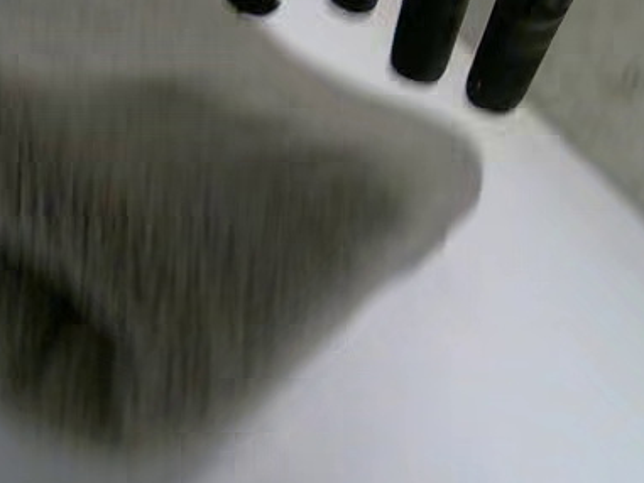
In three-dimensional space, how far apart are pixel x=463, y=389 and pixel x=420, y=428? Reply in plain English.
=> Going straight from pixel x=463, y=389 to pixel x=420, y=428 covers 4.1 centimeters.
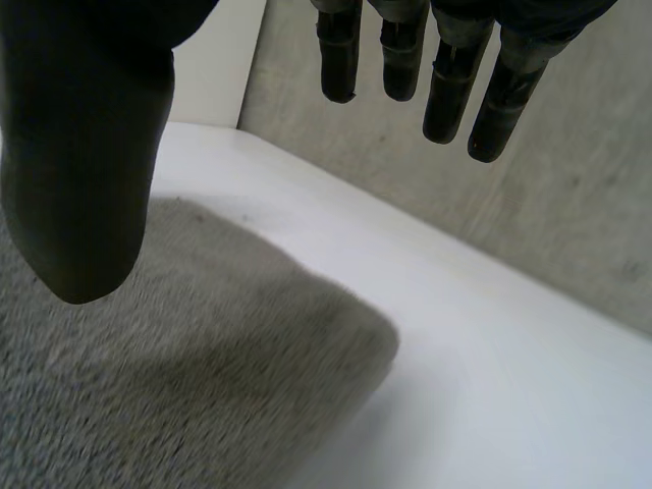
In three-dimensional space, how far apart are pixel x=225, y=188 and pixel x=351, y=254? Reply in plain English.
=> Going straight from pixel x=225, y=188 to pixel x=351, y=254 covers 20.9 centimeters.
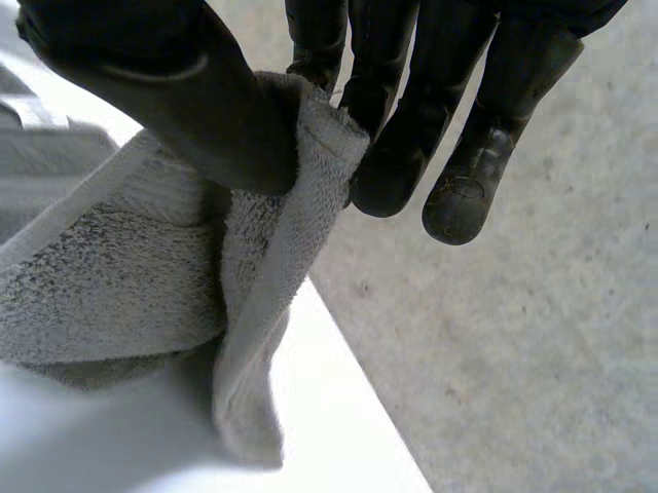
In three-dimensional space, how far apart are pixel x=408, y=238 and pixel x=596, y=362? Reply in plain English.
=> Going straight from pixel x=408, y=238 to pixel x=596, y=362 covers 30.2 centimeters.
